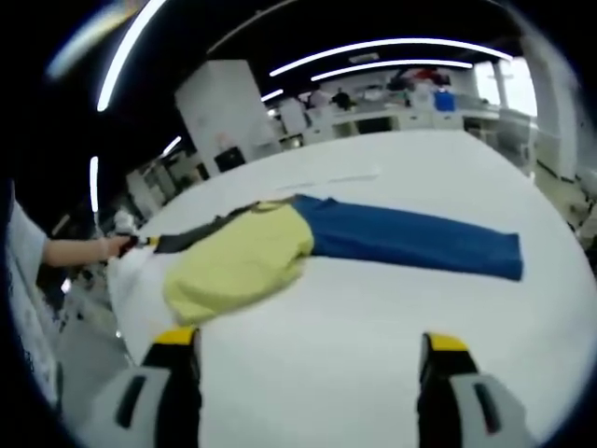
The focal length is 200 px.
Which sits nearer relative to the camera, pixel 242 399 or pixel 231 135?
pixel 242 399

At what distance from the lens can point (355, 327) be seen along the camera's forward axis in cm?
17.6

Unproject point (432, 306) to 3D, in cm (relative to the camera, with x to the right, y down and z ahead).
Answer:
(12.5, 6.6, 16.0)

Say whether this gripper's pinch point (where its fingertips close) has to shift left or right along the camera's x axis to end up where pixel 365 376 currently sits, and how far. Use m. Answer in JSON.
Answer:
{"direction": "right", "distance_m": 0.038}

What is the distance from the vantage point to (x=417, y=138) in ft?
2.091

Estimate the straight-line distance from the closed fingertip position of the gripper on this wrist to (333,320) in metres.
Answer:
0.071

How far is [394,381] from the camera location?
12.0 cm

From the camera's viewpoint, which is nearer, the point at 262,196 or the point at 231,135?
the point at 262,196

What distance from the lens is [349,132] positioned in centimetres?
261.5

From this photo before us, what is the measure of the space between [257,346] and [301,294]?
0.271 feet

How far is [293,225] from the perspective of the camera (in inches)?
14.15

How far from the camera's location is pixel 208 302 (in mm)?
244

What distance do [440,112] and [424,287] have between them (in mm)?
2371

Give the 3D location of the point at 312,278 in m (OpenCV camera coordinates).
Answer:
(0.007, 0.048, 0.248)

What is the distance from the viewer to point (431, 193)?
1.011 feet

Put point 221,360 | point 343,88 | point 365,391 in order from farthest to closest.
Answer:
point 343,88
point 221,360
point 365,391

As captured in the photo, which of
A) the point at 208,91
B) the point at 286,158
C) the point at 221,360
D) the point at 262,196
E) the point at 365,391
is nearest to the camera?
the point at 365,391

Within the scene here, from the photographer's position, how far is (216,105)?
2228mm

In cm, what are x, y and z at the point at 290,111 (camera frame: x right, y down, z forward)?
(-21.9, -169.2, 214.1)

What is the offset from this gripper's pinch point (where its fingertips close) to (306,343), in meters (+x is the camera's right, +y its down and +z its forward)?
(-0.012, 0.048, 0.052)

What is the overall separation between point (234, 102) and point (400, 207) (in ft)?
10.609

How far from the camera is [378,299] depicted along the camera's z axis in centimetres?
19.2

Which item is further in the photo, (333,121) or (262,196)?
(333,121)

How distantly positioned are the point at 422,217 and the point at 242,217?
1.294 ft

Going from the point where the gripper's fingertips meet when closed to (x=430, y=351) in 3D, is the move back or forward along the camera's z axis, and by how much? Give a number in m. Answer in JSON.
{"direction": "back", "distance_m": 0.055}

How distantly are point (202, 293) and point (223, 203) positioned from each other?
1.689ft

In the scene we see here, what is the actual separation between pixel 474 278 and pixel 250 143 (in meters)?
3.227
